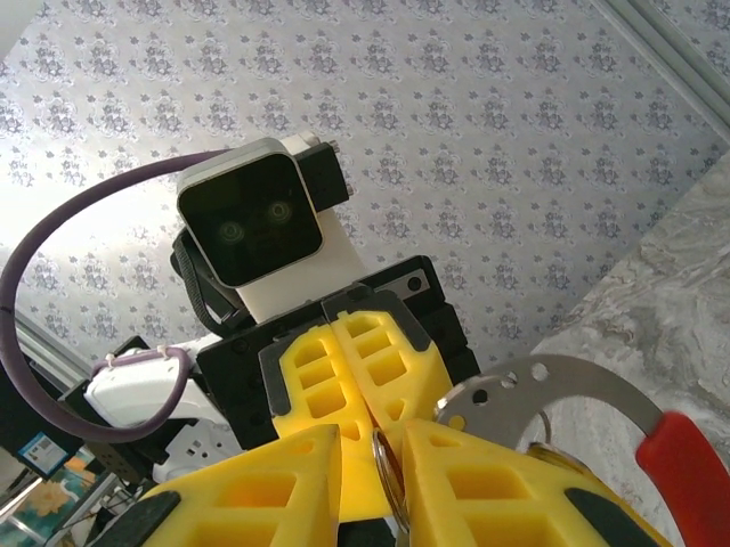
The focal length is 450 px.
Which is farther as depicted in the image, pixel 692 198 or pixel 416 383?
pixel 692 198

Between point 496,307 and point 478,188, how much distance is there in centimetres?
20.0

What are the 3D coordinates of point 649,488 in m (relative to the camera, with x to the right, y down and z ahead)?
(0.248, 0.188, 0.386)

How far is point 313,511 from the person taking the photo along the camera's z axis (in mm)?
61

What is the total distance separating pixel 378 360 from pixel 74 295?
80.5 cm

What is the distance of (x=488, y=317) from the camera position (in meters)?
0.75

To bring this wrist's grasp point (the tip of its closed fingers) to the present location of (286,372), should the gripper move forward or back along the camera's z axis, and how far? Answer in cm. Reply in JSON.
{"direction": "forward", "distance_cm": 4.4}

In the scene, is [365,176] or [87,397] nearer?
[87,397]

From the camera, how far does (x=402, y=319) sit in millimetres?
143

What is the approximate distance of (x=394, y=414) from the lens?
114 millimetres

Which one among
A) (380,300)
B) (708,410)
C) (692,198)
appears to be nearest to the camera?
(380,300)

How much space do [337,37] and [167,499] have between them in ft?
2.44

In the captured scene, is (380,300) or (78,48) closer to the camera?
(380,300)

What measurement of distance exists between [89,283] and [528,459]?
33.23 inches

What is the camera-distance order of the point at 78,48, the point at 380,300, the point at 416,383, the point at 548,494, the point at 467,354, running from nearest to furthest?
the point at 548,494 → the point at 416,383 → the point at 380,300 → the point at 467,354 → the point at 78,48

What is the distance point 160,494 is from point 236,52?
29.72 inches

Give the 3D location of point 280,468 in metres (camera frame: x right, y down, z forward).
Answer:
(-0.014, 0.032, 0.072)

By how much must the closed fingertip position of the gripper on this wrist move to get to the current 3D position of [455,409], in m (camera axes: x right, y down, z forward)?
(0.023, 0.001, 0.025)

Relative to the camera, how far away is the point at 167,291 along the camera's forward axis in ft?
2.47

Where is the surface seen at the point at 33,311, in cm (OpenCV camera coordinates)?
(-57.6, 6.5, 76.3)

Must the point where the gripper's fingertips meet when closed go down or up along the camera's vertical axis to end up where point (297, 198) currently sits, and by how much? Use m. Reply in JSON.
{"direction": "up", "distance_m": 0.062}

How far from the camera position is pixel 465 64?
693 millimetres

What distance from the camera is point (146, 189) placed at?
72.7 cm

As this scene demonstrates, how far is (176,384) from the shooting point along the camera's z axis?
330 millimetres

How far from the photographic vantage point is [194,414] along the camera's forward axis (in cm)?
34.3

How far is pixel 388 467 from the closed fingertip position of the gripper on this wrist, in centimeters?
1.1

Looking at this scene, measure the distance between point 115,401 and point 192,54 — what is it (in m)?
0.55
